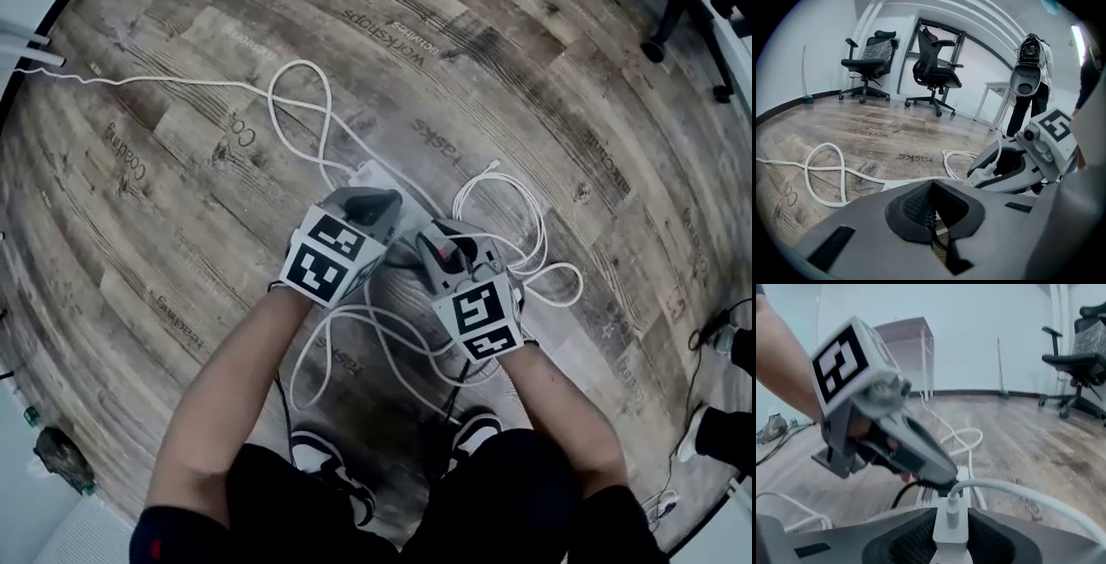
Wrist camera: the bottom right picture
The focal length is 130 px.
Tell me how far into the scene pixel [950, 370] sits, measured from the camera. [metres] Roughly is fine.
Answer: 1.7 metres
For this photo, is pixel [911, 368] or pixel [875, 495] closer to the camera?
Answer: pixel [875, 495]
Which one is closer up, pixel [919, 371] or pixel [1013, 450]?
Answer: pixel [1013, 450]
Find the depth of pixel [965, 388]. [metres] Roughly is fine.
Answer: 1.7 metres
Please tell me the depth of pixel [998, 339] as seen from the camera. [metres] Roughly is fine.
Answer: 1.4 metres
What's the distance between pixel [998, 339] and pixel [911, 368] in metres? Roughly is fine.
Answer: 1.2 metres
